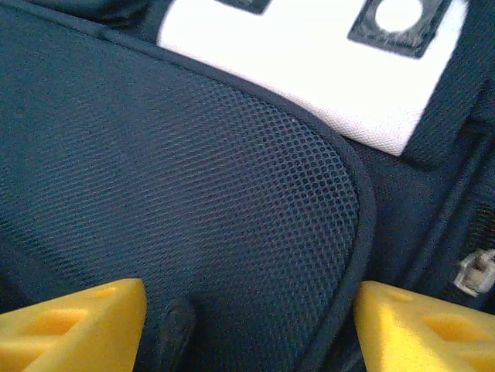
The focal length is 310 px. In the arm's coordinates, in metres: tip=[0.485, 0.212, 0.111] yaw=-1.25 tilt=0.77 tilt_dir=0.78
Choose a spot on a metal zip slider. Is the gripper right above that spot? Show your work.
Metal zip slider: pixel (475, 279)
Going straight down, the gripper lands at: (253, 293)
Gap right in the image: about 0.064 m
Gap up in the image: about 0.005 m
Image right, in the arm's axes = (cos(yaw), sin(yaw)) = (cos(-1.25), sin(-1.25)) = (0.315, -0.949)
Image up, in the arm's axes = (-sin(yaw), cos(yaw)) = (0.949, 0.315)
Move = gap right * image right + gap up * image up = 0.064 * (0.315, -0.949) + 0.005 * (0.949, 0.315) = (0.025, -0.059) m
New position = tip + move = (0.485, 0.212) + (0.025, -0.059) = (0.510, 0.153) m
Length of the move = sqrt(0.025^2 + (-0.059)^2) = 0.064 m
Lined up (within 0.02 m)? 0.064 >= 0.02, so no
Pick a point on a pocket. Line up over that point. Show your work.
Pocket: pixel (153, 167)
Going straight down, the gripper lands at: (253, 293)
Gap right in the image: about -0.041 m
Gap up in the image: about 0.045 m
Image right, in the arm's axes = (cos(yaw), sin(yaw)) = (cos(-1.25), sin(-1.25)) = (0.315, -0.949)
Image up, in the arm's axes = (-sin(yaw), cos(yaw)) = (0.949, 0.315)
Move = gap right * image right + gap up * image up = -0.041 * (0.315, -0.949) + 0.045 * (0.949, 0.315) = (0.030, 0.053) m
New position = tip + move = (0.485, 0.212) + (0.030, 0.053) = (0.515, 0.265) m
Length of the move = sqrt(0.030^2 + 0.053^2) = 0.061 m
Lined up to begin with (within 0.02 m)? 0.061 >= 0.02, so no
